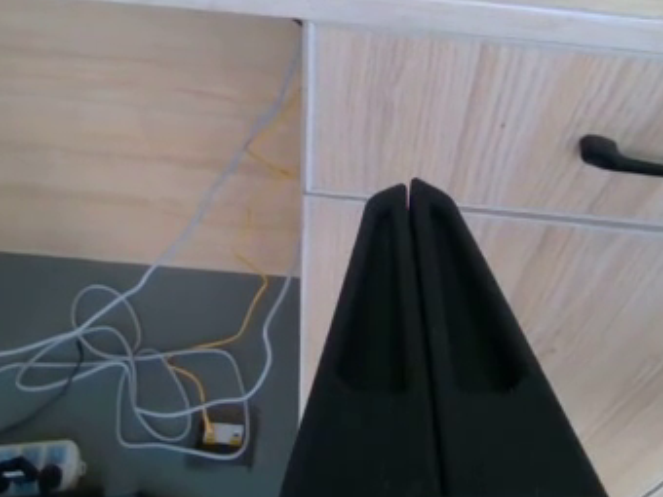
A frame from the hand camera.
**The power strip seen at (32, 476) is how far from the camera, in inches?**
Roughly 40.2 inches.

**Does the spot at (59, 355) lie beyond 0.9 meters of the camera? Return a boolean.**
True

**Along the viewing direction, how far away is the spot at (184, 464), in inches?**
Roughly 42.7 inches.

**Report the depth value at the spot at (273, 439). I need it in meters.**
Roughly 1.116 meters.

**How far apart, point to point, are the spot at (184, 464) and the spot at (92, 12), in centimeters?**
Roughly 71.0 centimeters.

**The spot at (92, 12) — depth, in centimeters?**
Roughly 85.9 centimeters.

